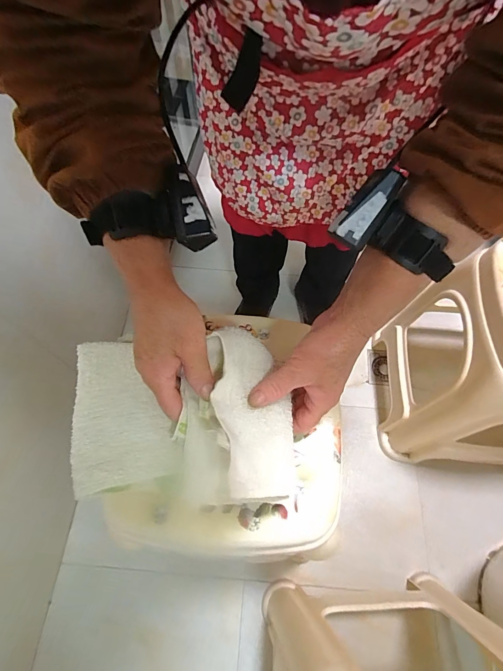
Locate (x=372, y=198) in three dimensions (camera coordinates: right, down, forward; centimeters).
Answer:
(10.1, -11.5, 29.2)

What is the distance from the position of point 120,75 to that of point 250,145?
0.293 metres

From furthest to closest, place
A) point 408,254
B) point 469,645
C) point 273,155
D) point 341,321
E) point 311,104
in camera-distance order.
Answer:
point 469,645
point 273,155
point 311,104
point 341,321
point 408,254

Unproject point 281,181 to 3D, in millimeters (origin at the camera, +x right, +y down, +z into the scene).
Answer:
(48, -245, 556)

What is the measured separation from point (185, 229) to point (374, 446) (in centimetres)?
75.9

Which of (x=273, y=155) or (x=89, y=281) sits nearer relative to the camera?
(x=273, y=155)

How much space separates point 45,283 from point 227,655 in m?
0.785

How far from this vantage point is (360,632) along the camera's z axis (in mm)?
688

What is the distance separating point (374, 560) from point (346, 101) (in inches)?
34.27

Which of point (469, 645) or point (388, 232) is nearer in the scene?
point (388, 232)

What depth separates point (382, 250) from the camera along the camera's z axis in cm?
30.4

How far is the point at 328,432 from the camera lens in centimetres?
40.9

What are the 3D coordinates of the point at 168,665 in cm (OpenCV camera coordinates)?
(-15.9, 63.2, 66.9)

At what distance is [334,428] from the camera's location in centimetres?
40.8

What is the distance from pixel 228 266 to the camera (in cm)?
103.2

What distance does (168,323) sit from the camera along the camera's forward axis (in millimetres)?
297

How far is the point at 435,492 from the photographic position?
847mm

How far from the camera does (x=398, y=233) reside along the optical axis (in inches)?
11.67

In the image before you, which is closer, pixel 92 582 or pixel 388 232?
pixel 388 232

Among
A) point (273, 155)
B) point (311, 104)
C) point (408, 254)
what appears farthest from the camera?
point (273, 155)

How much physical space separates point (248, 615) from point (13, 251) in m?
0.805

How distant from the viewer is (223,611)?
2.333 ft

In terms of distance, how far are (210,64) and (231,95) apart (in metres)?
0.106
